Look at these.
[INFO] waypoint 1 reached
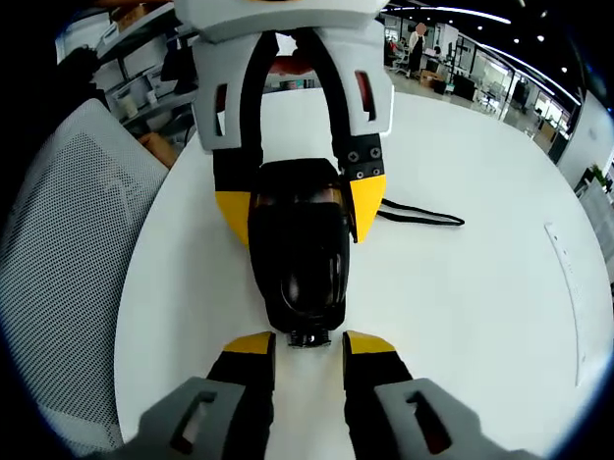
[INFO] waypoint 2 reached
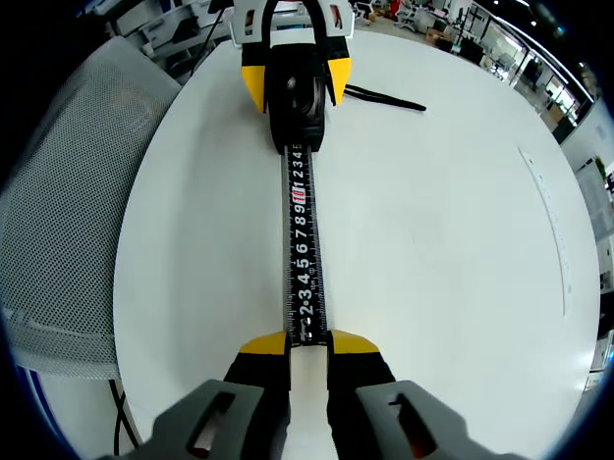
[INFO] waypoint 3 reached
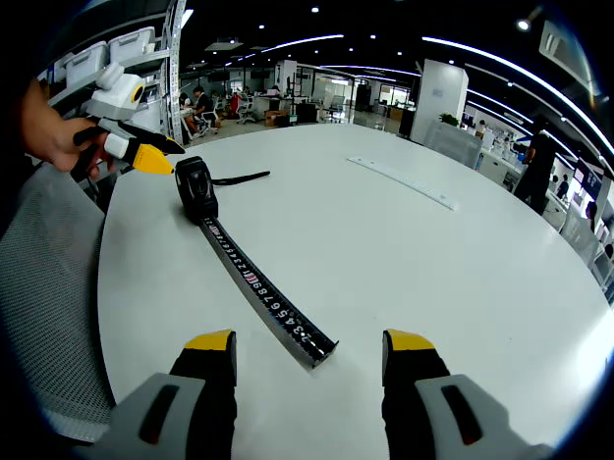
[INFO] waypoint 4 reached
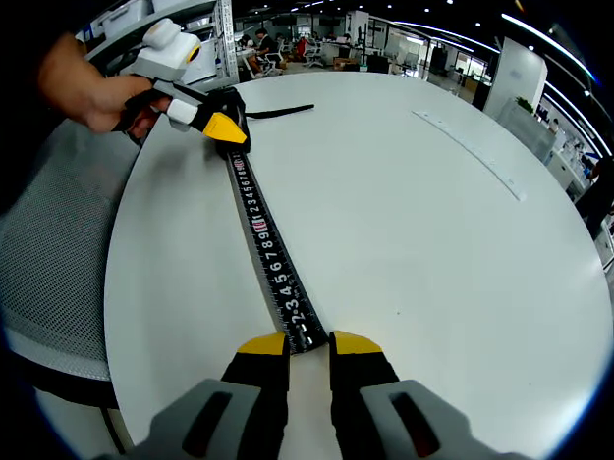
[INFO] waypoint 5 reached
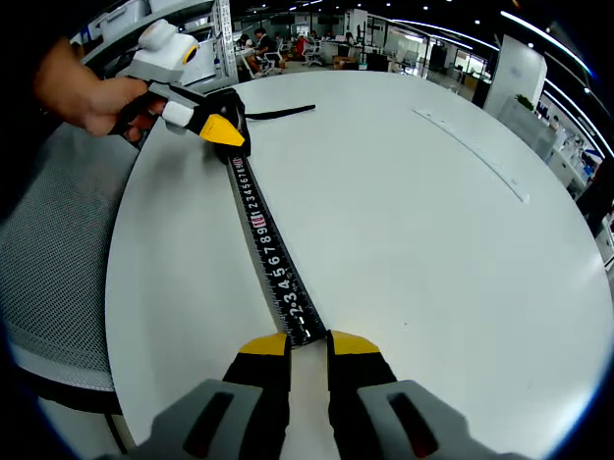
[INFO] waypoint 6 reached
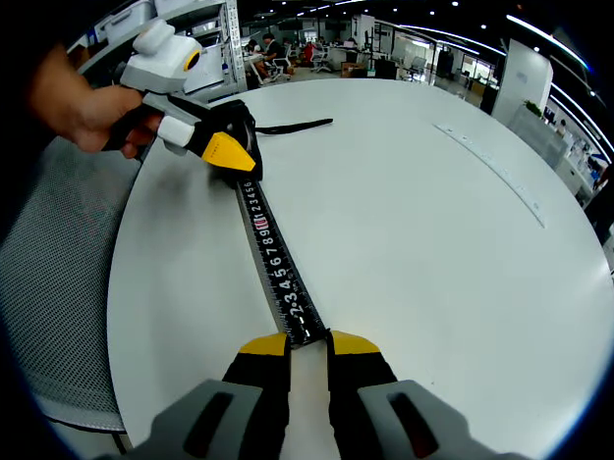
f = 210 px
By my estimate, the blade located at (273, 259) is 14.4 centimeters from the camera.
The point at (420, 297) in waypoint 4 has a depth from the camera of 13.6 centimeters.
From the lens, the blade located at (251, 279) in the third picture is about 18.9 centimeters away.
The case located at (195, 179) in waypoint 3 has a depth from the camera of 23.9 centimeters.
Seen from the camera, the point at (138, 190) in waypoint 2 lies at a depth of 16.9 centimeters.
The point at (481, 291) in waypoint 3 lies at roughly 19.3 centimeters from the camera.
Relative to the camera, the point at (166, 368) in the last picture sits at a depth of 10.2 centimeters.
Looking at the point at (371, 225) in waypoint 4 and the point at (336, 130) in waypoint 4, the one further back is the point at (336, 130) in waypoint 4.
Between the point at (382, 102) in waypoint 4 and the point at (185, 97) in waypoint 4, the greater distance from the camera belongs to the point at (382, 102) in waypoint 4.
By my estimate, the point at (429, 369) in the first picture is 10.0 centimeters from the camera.
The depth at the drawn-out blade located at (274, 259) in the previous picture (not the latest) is 14.3 centimeters.
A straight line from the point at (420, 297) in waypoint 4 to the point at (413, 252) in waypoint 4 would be 4.0 centimeters long.
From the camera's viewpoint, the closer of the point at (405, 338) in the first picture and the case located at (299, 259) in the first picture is the case located at (299, 259) in the first picture.
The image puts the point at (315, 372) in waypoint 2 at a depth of 11.4 centimeters.
